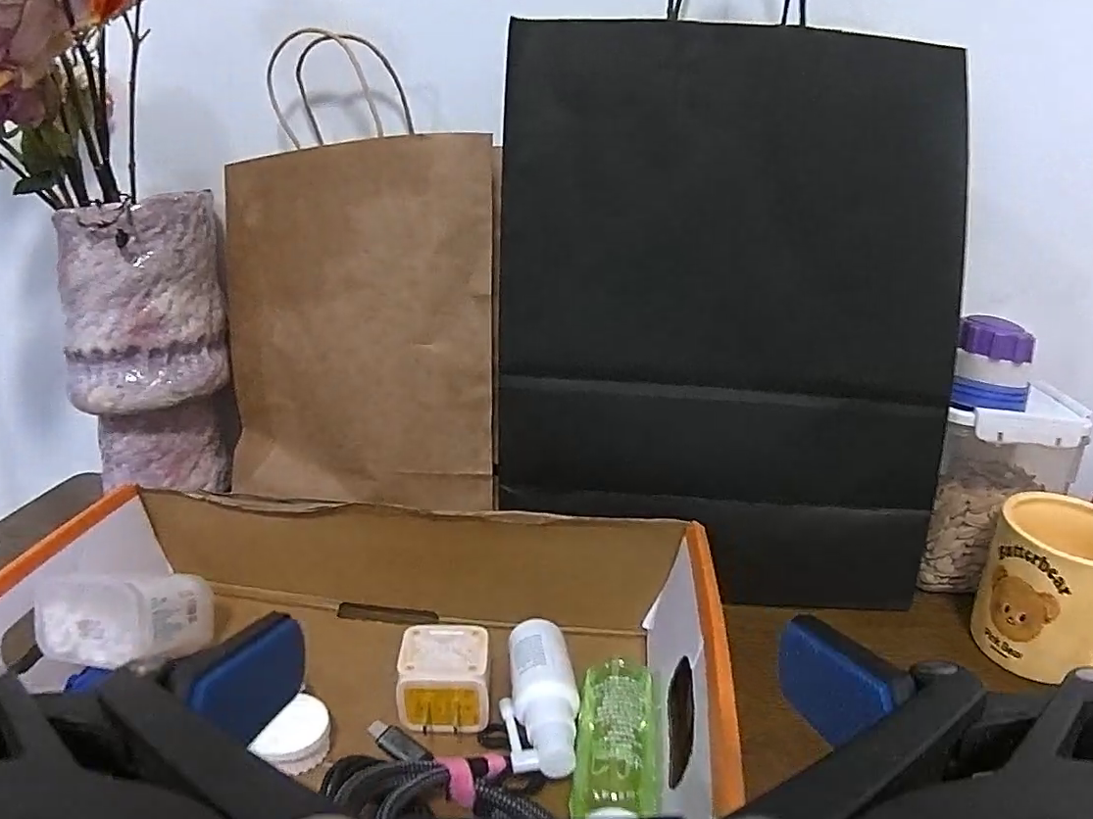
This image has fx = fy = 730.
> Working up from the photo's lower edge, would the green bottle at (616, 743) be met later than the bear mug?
no
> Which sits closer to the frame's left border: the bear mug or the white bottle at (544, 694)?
the white bottle
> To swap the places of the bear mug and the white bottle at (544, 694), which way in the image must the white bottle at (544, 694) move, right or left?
right
